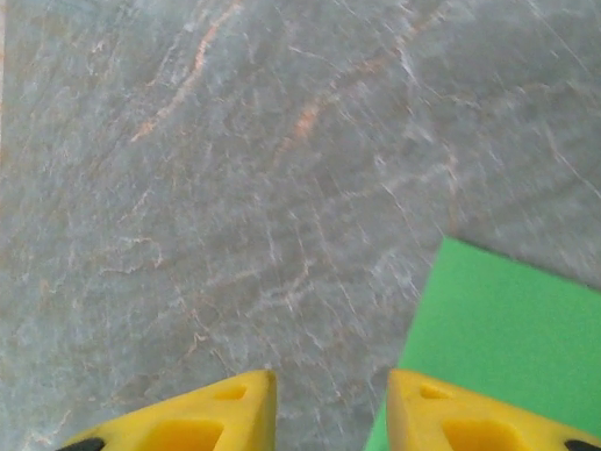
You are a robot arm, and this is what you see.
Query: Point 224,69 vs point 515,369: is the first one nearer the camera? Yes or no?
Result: no
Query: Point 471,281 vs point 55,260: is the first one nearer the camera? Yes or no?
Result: yes
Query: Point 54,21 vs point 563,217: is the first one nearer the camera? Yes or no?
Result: no
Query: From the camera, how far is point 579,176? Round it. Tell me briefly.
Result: Point 579,176 has a depth from the camera of 0.14m.
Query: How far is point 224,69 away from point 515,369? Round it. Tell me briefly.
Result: Between point 224,69 and point 515,369, the distance is 0.23m.
